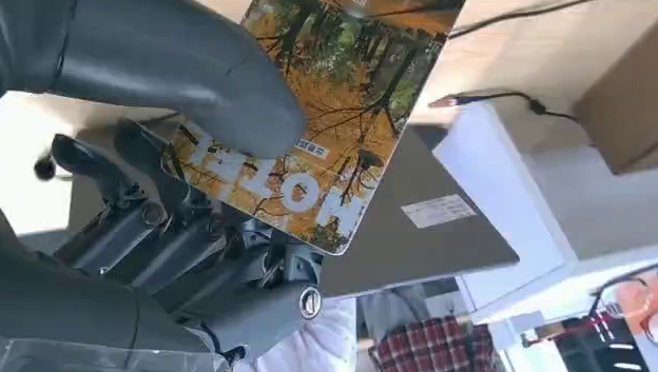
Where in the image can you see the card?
(332, 103)

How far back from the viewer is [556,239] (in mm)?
506

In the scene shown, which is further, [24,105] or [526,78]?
[526,78]

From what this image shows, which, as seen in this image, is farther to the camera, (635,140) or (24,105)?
(635,140)

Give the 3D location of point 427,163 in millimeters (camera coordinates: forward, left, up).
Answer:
(477, -99, 22)

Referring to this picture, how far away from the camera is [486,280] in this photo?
59.8cm

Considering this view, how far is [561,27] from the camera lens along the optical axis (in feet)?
1.739

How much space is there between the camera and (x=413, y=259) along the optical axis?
370mm

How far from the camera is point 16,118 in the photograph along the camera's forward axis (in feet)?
1.322

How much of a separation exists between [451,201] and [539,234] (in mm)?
150

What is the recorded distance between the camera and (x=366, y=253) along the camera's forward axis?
14.52 inches

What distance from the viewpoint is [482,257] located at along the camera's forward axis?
1.254ft

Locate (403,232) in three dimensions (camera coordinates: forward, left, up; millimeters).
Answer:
(393, -62, -40)

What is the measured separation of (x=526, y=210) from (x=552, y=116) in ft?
0.782

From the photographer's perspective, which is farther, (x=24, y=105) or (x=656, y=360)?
(x=656, y=360)

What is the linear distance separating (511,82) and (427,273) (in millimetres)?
343

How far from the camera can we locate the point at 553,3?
491 millimetres

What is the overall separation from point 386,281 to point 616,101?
1.536 feet
